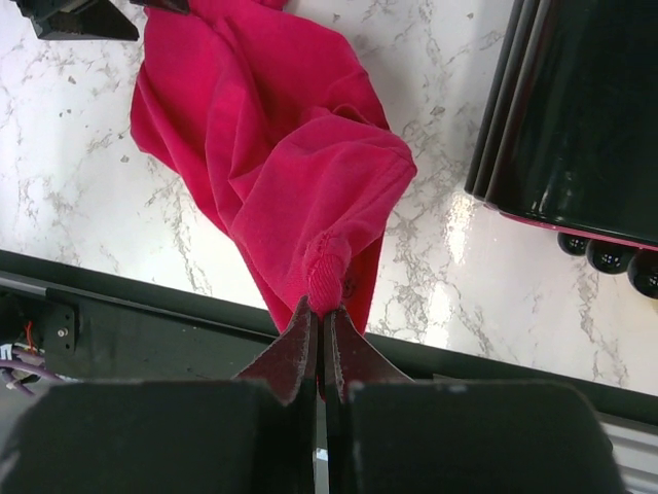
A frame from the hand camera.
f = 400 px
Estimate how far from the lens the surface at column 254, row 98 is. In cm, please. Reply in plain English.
From the lens, the surface at column 254, row 98 is about 34.4 centimeters away.

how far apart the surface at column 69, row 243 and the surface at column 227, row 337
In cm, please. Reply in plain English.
The direct distance between the surface at column 69, row 243 and the surface at column 227, row 337 works out to 23.1 centimeters.

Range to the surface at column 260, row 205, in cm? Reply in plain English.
In camera coordinates, the surface at column 260, row 205 has a depth of 22.2 centimeters.

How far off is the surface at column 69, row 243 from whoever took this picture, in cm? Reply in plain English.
In camera coordinates, the surface at column 69, row 243 has a depth of 48.9 centimeters.

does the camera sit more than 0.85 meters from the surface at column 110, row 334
No

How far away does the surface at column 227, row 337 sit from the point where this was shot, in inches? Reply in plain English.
In this image, the depth of the surface at column 227, row 337 is roughly 18.2 inches.

